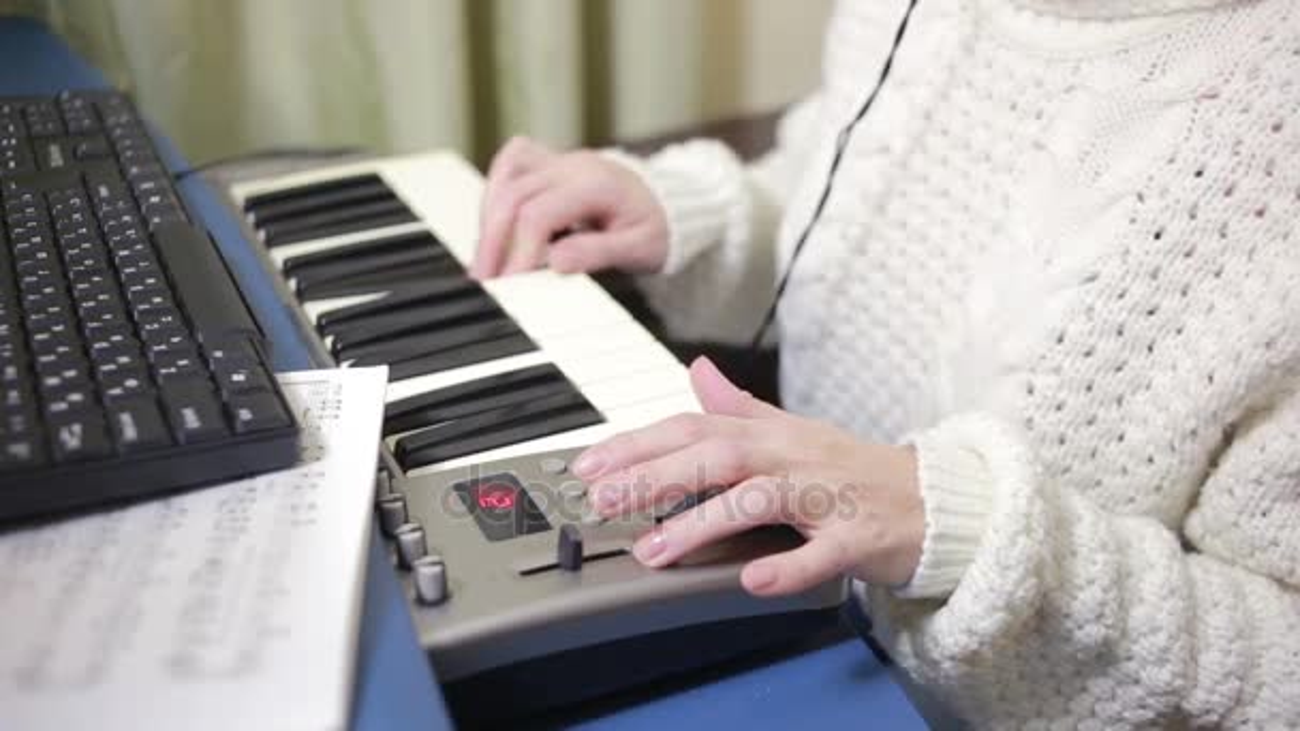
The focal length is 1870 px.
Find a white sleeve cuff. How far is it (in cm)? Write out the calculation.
Location: (950, 509)
Opposite edges: (939, 597), (961, 420)
Apparent size = √((961 − 939)² + (597 − 420)²) = 178 px
Real size ≈ 7.5 cm
Depth = focal length × real size ÷ apparent size = 1870 × 7.5 ÷ 178 = 78.8 cm
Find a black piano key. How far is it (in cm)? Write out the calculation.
Location: (497, 430)
Opposite edges: (394, 454), (593, 407)
Apparent size = √((593 − 394)² + (454 − 407)²) = 204 px
Real size ≈ 9.0 cm
Depth = focal length × real size ÷ apparent size = 1870 × 9.0 ÷ 204 = 82.5 cm
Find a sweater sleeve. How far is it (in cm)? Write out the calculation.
Location: (721, 227)
Opposite edges: (685, 338), (802, 101)
Apparent size = √((802 − 685)² + (338 − 101)²) = 264 px
Real size ≈ 16.1 cm
Depth = focal length × real size ÷ apparent size = 1870 × 16.1 ÷ 264 = 114.0 cm
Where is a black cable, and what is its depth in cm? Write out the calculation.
Location: (268, 157)
Opposite edges: (172, 176), (364, 148)
Apparent size = √((364 − 172)² + (176 − 148)²) = 194 px
Real size ≈ 12.2 cm
Depth = focal length × real size ÷ apparent size = 1870 × 12.2 ÷ 194 = 117.6 cm
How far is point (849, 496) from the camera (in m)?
0.767
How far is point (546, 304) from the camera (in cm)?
95.1
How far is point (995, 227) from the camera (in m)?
0.962
